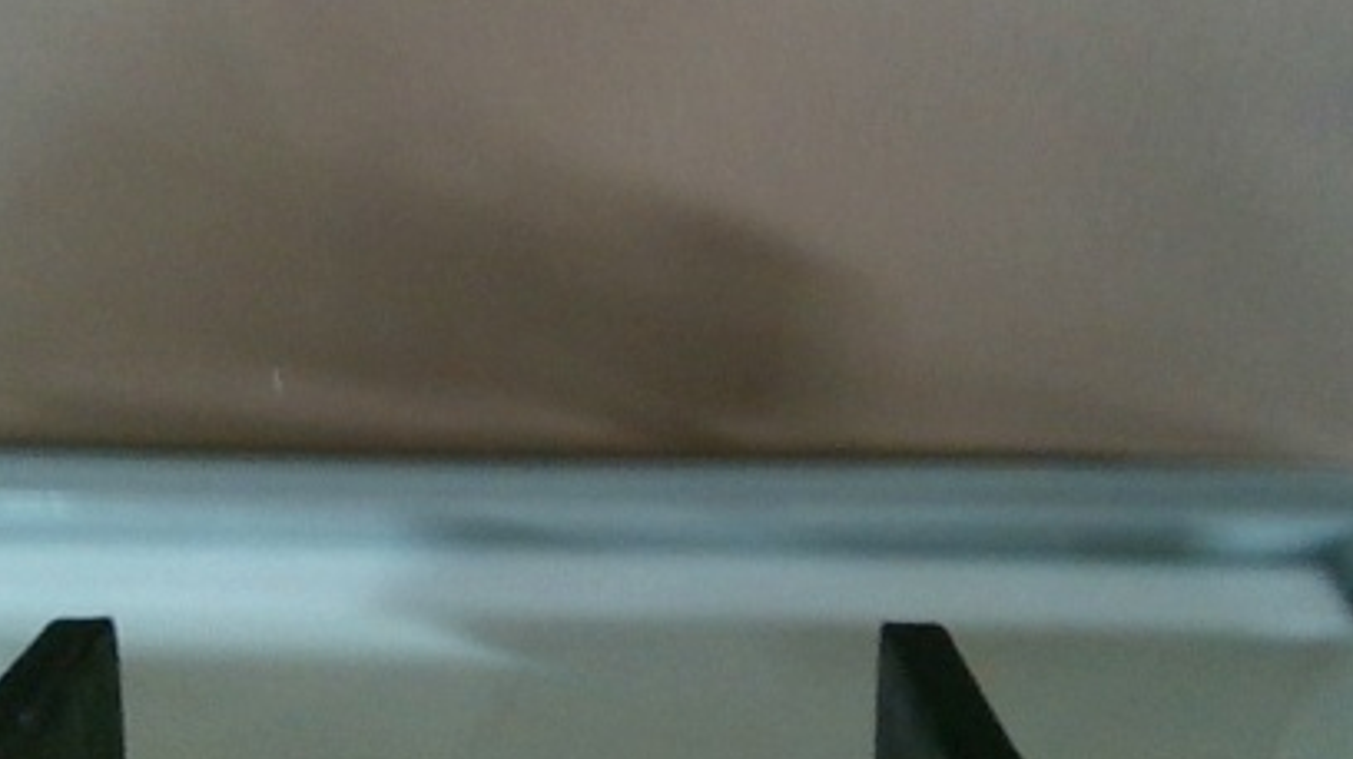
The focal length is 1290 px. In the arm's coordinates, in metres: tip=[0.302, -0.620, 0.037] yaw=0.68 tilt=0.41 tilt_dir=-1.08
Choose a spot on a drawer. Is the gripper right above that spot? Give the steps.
Drawer: at (502, 545)
Spot straight below the gripper: (526, 531)
Offset right in the picture: about -0.003 m
Offset up in the picture: about -0.002 m
Picture right, in the arm's axes = (cos(yaw), sin(yaw)) = (cos(0.68), sin(0.68)) = (0.778, 0.629)
Picture up, in the arm's axes = (-sin(yaw), cos(yaw)) = (-0.629, 0.778)
Move = offset right * picture right + offset up * picture up = -0.003 * (0.778, 0.629) + (-0.002) * (-0.629, 0.778) = (-0.001, -0.003) m
Target = tip + move = (0.302, -0.620) + (-0.001, -0.003) = (0.301, -0.623) m
Length of the move = sqrt((-0.001)^2 + (-0.003)^2) = 0.003 m
Lined up (within 0.02 m)? 0.003 < 0.02, so yes
